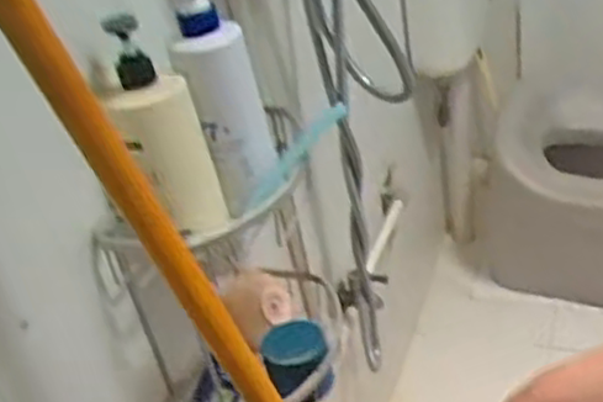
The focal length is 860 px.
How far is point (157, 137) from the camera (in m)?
0.682
